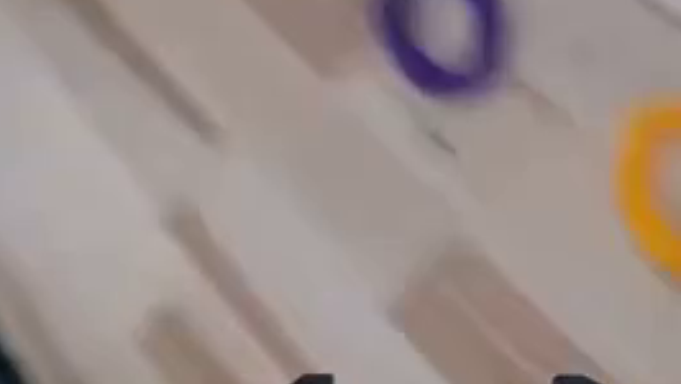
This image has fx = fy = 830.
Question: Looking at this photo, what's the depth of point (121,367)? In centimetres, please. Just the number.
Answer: 34.1

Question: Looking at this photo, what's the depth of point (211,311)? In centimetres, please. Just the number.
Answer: 32.3

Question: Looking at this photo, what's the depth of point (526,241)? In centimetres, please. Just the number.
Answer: 26.6

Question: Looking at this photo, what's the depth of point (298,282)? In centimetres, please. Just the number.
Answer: 30.6

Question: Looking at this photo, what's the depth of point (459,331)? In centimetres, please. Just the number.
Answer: 27.0

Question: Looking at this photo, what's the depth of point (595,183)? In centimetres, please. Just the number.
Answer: 25.8

